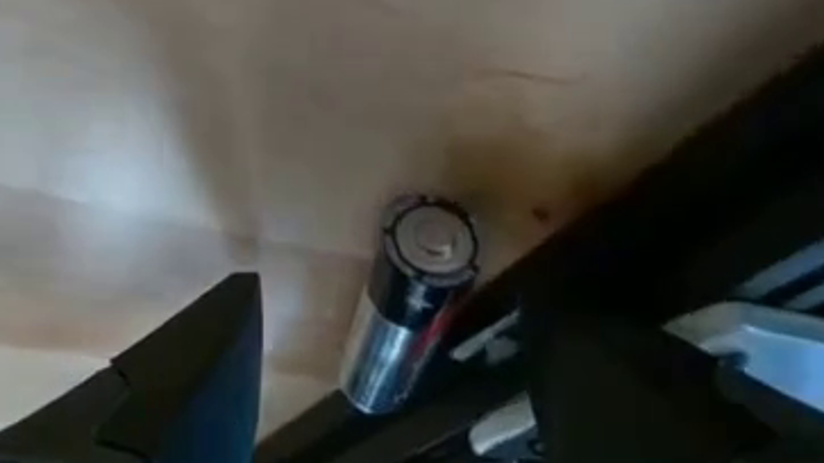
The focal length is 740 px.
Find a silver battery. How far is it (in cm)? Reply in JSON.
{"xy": [405, 307], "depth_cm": 10.6}
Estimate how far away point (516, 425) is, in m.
0.120
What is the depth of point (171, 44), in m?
0.075
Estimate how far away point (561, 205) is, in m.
0.110
